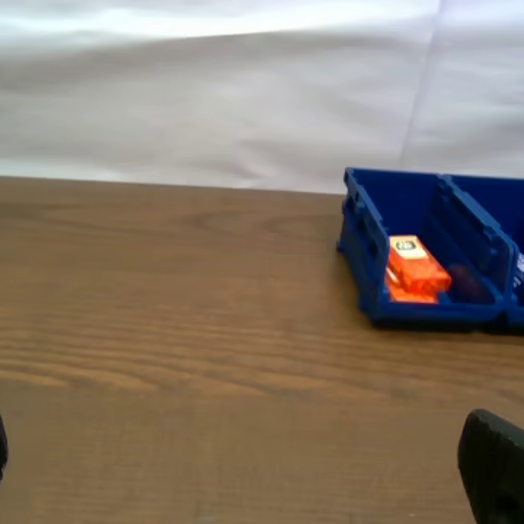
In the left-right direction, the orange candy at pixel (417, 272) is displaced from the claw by 14 cm to the right.
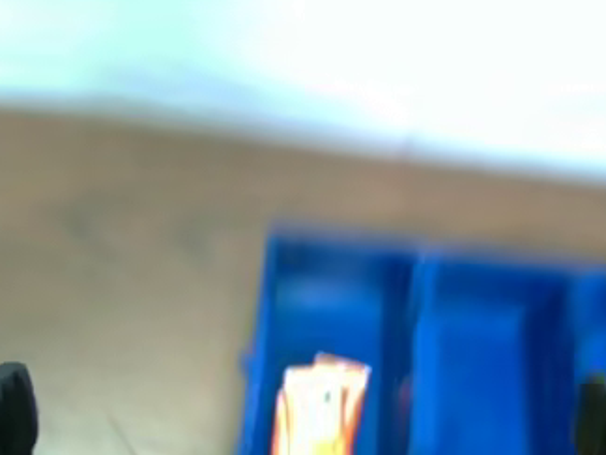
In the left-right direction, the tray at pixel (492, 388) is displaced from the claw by 12 cm to the right.
